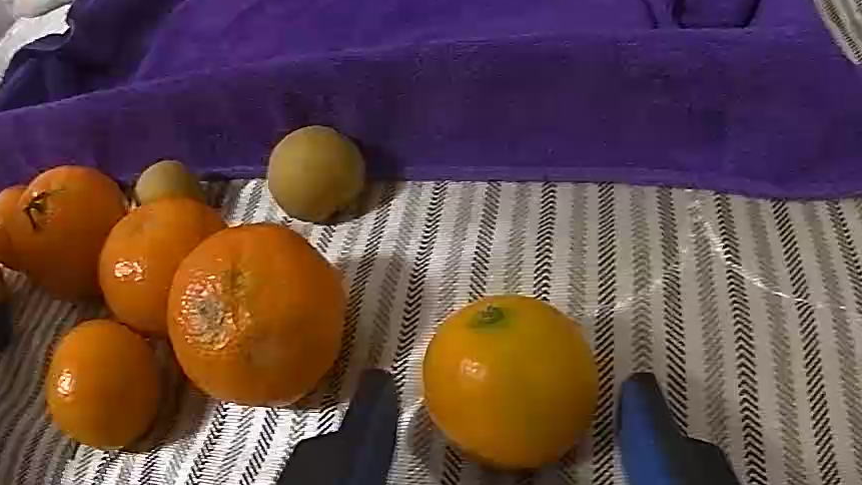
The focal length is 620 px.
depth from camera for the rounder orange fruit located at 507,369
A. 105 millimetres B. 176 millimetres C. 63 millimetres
A. 105 millimetres
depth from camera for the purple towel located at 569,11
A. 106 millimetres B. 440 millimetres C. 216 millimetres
C. 216 millimetres
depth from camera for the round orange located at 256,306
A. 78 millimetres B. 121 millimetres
B. 121 millimetres
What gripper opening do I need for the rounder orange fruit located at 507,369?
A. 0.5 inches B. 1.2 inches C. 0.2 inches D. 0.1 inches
B. 1.2 inches
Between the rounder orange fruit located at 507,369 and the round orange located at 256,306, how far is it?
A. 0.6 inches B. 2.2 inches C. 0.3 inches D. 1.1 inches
B. 2.2 inches
